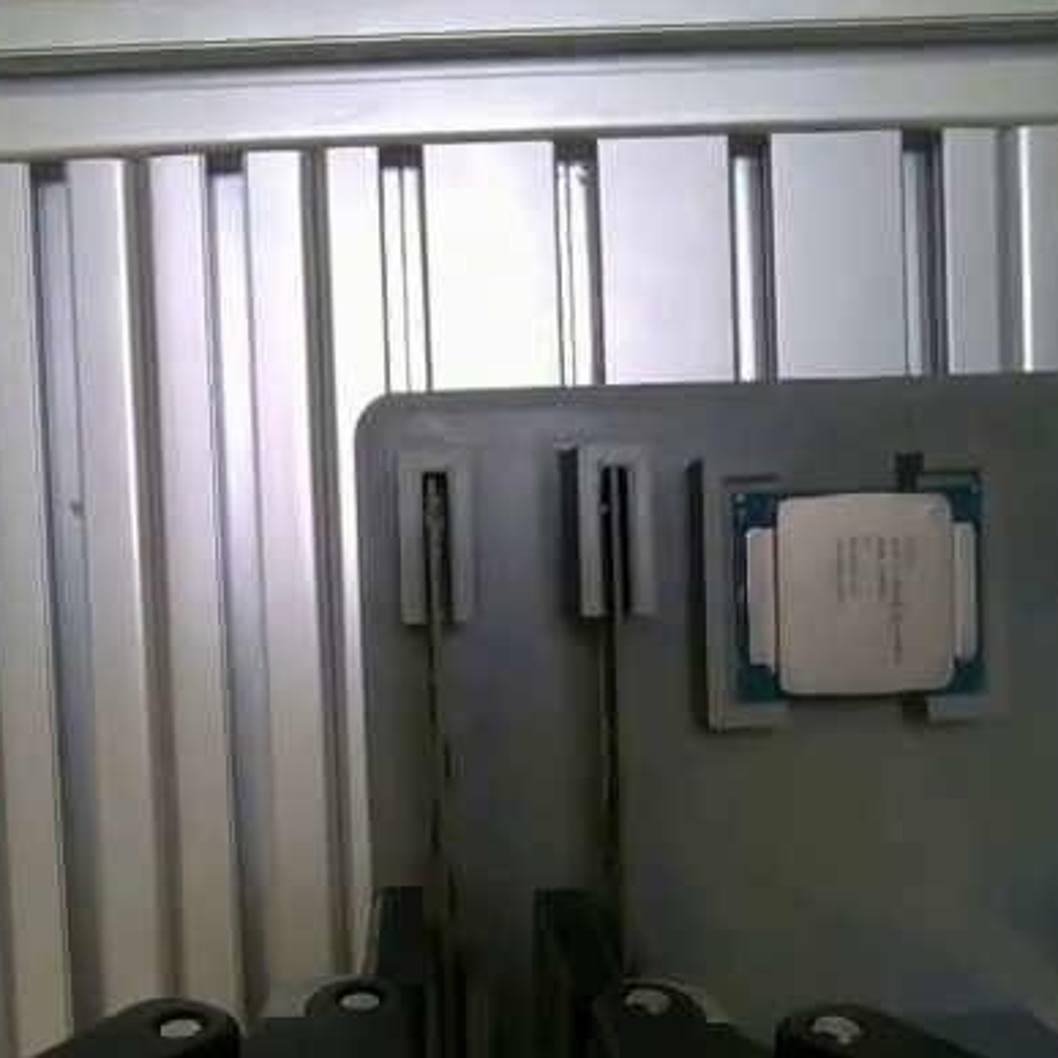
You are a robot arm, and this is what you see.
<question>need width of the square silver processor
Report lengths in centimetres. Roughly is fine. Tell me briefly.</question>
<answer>It measures about 5cm.</answer>
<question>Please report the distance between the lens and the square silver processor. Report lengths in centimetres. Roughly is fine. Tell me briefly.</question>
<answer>The camera is 22cm from the square silver processor.</answer>
